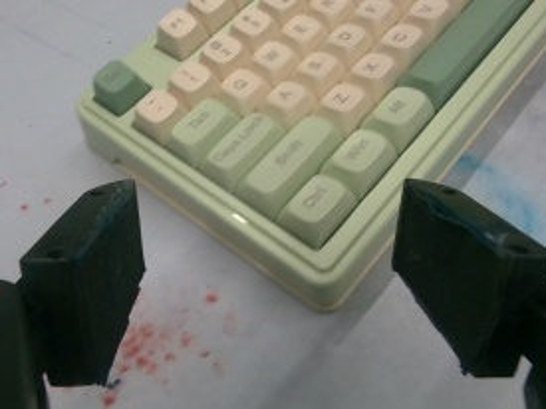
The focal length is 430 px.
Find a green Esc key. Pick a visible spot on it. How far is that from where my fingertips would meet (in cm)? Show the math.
Where the fingertips would meet: at (265, 220), depth ≈ 10.8 cm
Green Esc key: at (122, 88), depth ≈ 17.5 cm
Forward = object depth - fingertip depth = 17.5 - 10.8 = 6.7 cm
Right of the fingertips ≈ -5.6 cm
Down from the fingertips ≈ -5.7 cm
Straight-line distance = sqrt(forward^2 + right^2 + down^2) = sqrt(6.7^2 + (-5.6)^2 + (-5.7)^2) = 10.4 cm
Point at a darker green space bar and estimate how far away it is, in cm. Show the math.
Position in the image: (473, 34)
Edges: (449, 28), (483, 58)
Span in pixels = sqrt((483 - 449)^2 + (58 - 28)^2) = 45 px
Physical span ≈ 1.7 cm
Distance from the camera = focal length * physical span / span in pixels = 430 * 1.7 / 45 = 16.2 cm
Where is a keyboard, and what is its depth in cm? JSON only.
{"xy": [282, 104], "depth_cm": 16.0}
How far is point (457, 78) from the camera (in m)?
0.158
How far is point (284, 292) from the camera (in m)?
0.157
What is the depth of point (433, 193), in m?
0.098
